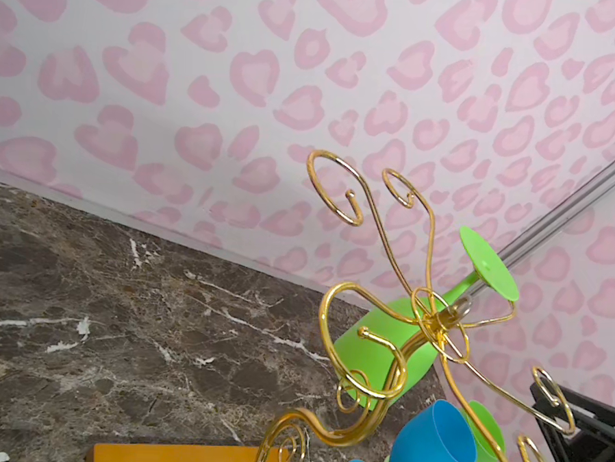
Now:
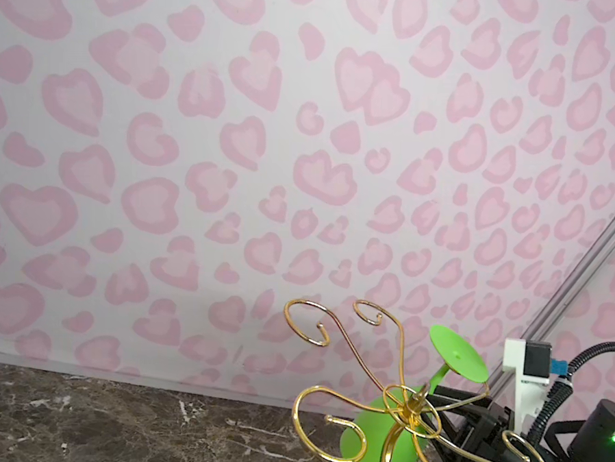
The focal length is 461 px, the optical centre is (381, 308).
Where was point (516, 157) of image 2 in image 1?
[576, 30]
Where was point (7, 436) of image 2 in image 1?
out of view
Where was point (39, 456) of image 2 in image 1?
out of view
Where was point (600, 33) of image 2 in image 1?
out of view
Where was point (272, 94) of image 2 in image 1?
out of view
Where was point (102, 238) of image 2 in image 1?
out of view
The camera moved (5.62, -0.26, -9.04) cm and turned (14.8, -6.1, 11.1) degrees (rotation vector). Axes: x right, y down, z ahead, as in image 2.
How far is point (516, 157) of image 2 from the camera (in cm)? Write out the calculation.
In image 1: (576, 30)
Lens distortion: small, but non-square pixels can throw off triangulation
Depth ≈ 77.8 cm
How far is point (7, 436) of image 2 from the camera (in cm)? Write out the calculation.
In image 1: out of view, so can't triangulate
Depth ≈ 51.5 cm
